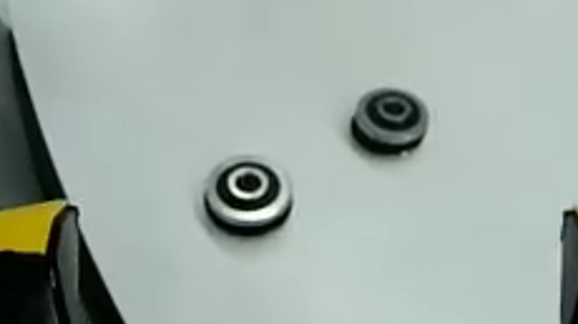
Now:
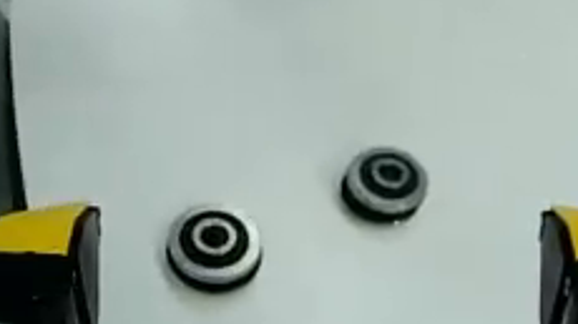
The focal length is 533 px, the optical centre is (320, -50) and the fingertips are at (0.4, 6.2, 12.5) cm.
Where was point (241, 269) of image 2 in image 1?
[274, 211]
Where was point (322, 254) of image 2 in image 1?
[343, 191]
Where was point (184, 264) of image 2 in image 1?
[222, 211]
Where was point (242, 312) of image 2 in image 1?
[278, 255]
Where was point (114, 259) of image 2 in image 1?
[154, 216]
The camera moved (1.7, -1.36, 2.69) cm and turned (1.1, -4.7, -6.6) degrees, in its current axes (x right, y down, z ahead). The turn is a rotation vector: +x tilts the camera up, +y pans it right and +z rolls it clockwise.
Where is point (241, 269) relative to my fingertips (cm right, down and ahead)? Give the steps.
Match in image 1: (274, 211)
Lens distortion: too large to triangulate
Estimated depth ≈ 19.6 cm
Right of the camera ≈ -3.4 cm
Down from the camera ≈ 13.6 cm
Offset = (right, down, depth) - fingertips = (-3.4, 13.6, 19.6) - (0.4, 6.2, 12.5) = (-3.8, 7.4, 7.1) cm
Would closing now pinch that exact spot? no
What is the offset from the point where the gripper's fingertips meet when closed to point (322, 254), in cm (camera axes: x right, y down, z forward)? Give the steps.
Match in image 1: (343, 191)
Lens distortion: too large to triangulate
Estimated depth ≈ 22.5 cm
Right of the camera ≈ 0.1 cm
Down from the camera ≈ 14.6 cm
Offset = (right, down, depth) - fingertips = (0.1, 14.6, 22.5) - (0.4, 6.2, 12.5) = (-0.3, 8.4, 10.0) cm
Would closing now pinch that exact spot? no
